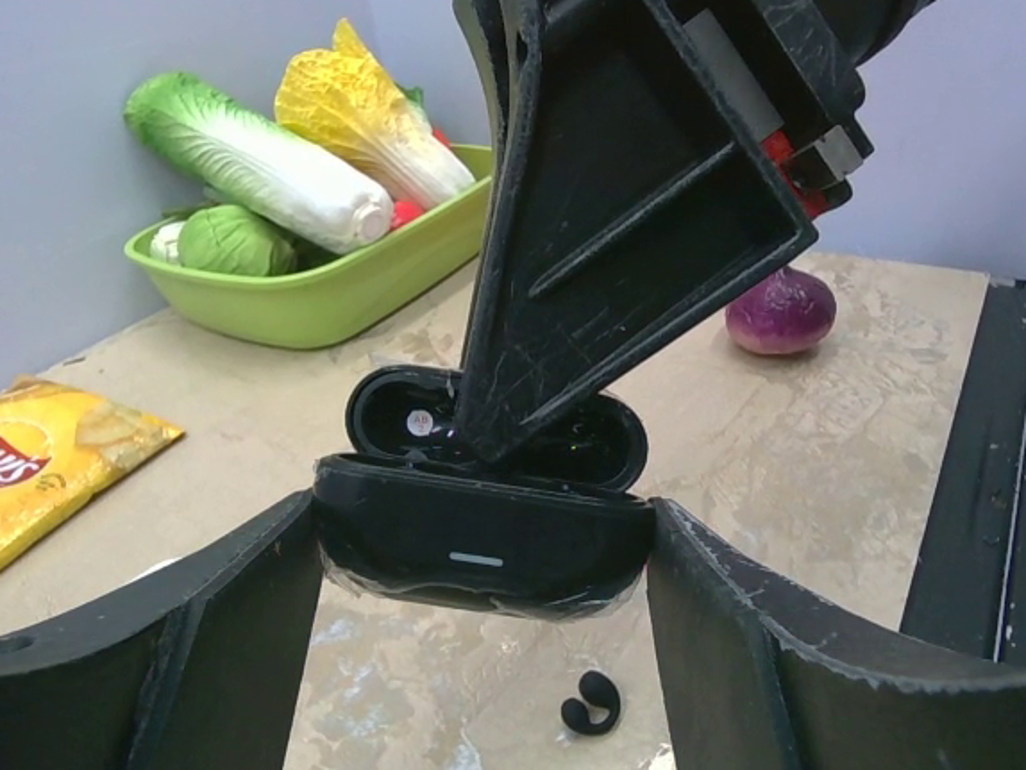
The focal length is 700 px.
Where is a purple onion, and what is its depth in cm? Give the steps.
Location: (783, 317)
Edges: (739, 346), (828, 286)
Apparent span = sqrt((828 - 739)**2 + (346 - 286)**2) = 107 px
Physical span ~ 7.3 cm
Depth = focal length * physical span / apparent span = 700 * 7.3 / 107 = 47.8 cm
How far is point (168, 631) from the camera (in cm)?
8.3
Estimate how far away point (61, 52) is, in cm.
58.9
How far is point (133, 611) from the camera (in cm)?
8.7
